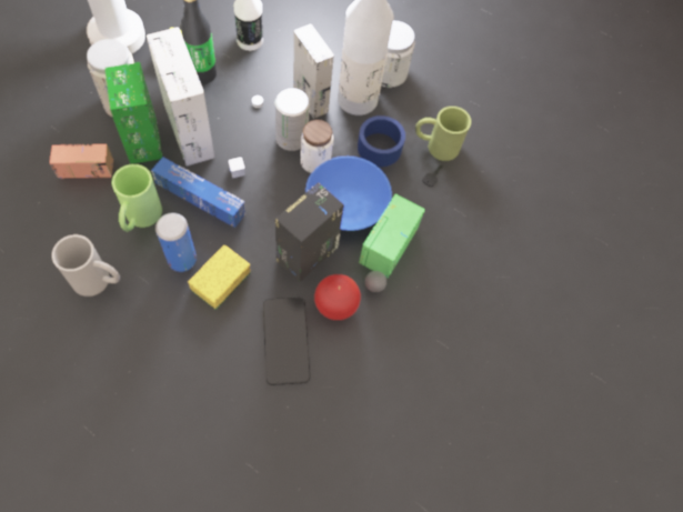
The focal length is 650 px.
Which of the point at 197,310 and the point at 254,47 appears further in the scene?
the point at 254,47

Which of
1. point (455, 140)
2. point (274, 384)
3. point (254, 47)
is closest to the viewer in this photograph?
point (274, 384)

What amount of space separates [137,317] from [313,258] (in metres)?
0.336

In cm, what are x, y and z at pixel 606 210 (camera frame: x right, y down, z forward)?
(53.6, -9.2, 133.2)

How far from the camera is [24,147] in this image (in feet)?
4.242

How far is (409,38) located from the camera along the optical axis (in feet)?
4.406

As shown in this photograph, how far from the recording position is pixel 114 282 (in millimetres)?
1144

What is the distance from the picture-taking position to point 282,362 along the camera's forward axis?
113.1cm

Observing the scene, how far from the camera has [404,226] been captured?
1.191 meters

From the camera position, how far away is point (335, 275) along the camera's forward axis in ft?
3.775

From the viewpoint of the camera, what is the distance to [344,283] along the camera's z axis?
113.6 centimetres

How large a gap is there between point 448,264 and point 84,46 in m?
0.928

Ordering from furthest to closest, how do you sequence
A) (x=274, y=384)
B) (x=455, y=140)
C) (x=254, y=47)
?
(x=254, y=47)
(x=455, y=140)
(x=274, y=384)

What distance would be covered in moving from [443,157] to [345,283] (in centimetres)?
38.5

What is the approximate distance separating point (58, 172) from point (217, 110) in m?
0.347

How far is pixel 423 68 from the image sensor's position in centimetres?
146.2

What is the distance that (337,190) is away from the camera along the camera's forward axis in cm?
130.0

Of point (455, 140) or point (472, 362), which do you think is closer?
point (472, 362)

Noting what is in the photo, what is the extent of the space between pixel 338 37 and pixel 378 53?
286mm

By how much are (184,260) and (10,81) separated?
1.989 feet

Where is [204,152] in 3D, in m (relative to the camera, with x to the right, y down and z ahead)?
(-0.274, -0.207, 1.288)

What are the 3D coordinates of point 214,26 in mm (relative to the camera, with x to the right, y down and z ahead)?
(-290, -526, 1472)
